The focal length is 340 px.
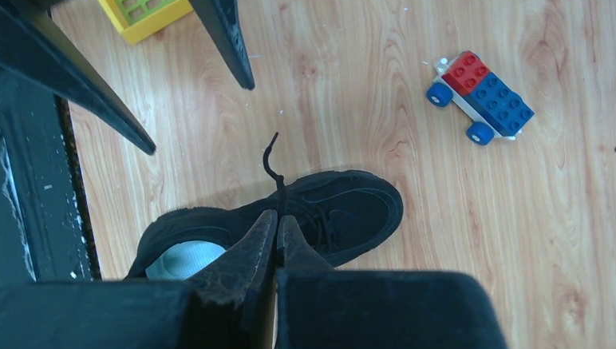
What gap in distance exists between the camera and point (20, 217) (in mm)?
370

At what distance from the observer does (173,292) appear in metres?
0.036

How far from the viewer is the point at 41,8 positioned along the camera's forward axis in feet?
0.477

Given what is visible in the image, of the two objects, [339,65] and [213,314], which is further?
[339,65]

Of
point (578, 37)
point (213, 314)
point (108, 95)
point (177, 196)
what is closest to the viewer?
point (213, 314)

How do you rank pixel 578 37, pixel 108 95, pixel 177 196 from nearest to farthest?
pixel 108 95
pixel 177 196
pixel 578 37

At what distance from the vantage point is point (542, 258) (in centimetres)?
42.1

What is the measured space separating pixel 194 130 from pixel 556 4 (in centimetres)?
44.3

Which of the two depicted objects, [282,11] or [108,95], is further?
[282,11]

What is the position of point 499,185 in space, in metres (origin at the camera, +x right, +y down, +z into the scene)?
(0.226, 0.013, 0.413)

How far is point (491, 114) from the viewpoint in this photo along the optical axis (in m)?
0.361

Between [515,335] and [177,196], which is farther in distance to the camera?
[515,335]

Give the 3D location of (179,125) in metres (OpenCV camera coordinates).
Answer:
(-0.146, -0.055, 0.384)

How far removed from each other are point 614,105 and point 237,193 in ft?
1.498

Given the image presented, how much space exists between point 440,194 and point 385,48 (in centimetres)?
18.1

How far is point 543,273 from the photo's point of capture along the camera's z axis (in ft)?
1.384

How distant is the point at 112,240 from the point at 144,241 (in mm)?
87

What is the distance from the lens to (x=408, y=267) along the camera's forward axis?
0.409 meters

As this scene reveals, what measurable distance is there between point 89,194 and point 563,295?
576 mm

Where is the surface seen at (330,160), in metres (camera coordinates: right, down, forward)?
(0.026, -0.016, 0.398)

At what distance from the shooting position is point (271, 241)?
0.349 feet

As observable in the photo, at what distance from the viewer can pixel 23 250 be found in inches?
14.64

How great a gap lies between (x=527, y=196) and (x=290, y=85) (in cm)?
31.0
